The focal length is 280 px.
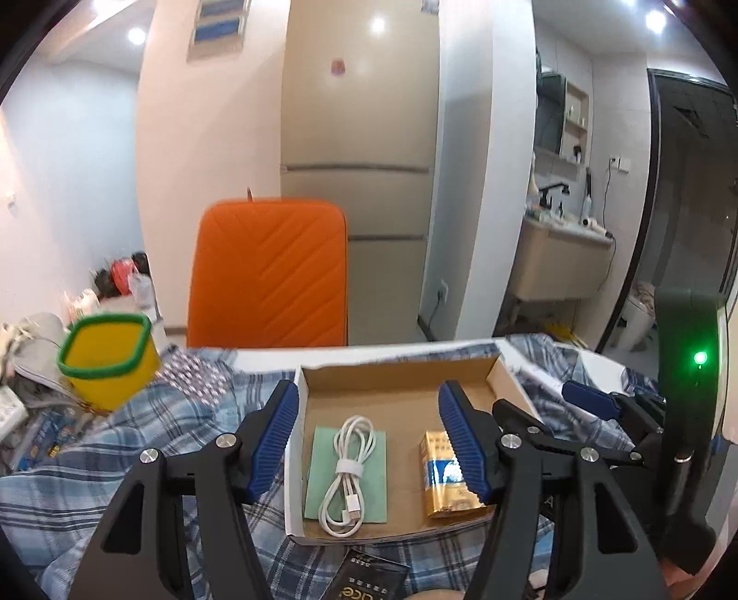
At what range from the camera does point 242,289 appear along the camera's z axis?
544 mm

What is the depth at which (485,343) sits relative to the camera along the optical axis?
16.69 inches

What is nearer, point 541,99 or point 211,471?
point 211,471

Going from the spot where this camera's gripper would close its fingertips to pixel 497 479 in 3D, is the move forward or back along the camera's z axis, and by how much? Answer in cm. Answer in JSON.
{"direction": "back", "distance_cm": 6.6}

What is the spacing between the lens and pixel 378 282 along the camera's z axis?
105.4 centimetres

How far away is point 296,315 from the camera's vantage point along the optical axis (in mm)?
542

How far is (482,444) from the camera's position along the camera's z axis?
7.6 cm

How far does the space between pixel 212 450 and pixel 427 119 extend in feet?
3.332

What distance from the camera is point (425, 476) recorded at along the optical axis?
22.0 centimetres

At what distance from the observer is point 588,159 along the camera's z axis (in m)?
1.351

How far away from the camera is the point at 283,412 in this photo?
0.328 feet

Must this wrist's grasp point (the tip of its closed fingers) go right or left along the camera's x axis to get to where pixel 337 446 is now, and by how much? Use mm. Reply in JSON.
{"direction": "left", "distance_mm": 29}

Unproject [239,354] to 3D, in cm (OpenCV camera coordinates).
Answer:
(-18.5, 6.1, 37.0)

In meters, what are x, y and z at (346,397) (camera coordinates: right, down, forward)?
(-0.026, 0.097, 0.311)

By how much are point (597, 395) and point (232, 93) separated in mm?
1619

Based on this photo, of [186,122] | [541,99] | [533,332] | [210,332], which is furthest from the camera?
[533,332]

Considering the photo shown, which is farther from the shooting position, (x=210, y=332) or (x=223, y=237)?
(x=210, y=332)

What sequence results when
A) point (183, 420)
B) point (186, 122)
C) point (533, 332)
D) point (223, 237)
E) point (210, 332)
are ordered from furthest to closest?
point (533, 332)
point (186, 122)
point (210, 332)
point (223, 237)
point (183, 420)

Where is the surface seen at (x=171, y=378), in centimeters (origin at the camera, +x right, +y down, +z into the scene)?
(-22.9, 7.8, 26.3)

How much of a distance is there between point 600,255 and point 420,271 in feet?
3.999

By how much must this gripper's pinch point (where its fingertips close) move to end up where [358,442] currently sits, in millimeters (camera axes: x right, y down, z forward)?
(-10, 90, 120)

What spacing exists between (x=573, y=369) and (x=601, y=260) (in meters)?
1.494

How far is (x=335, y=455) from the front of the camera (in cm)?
23.8

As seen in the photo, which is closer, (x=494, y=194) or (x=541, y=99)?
(x=494, y=194)

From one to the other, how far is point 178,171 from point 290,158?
84.5 cm

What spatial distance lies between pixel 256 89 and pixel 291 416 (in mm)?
1507

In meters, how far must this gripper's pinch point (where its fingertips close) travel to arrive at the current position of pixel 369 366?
0.179
